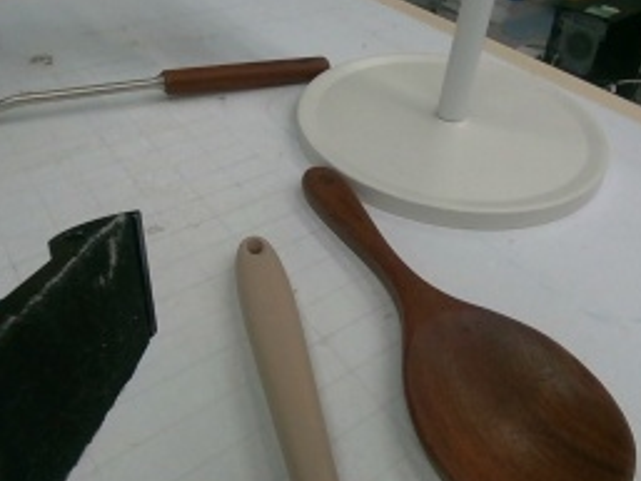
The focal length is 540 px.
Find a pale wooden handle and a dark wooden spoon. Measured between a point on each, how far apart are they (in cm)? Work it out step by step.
Pale wooden handle: at (265, 295), depth: about 22.8 cm
Dark wooden spoon: at (522, 432), depth: about 18.8 cm
Offset across the image: about 10.4 cm
Depth offset = 22.8 - 18.8 = 4.0 cm
Straight-line distance = sqrt(offset across the image^2 + depth offset^2) = sqrt(10.4^2 + 4.0^2) = 11.1 cm
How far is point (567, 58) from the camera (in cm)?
158.8
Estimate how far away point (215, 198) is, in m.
0.302
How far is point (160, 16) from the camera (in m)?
0.512
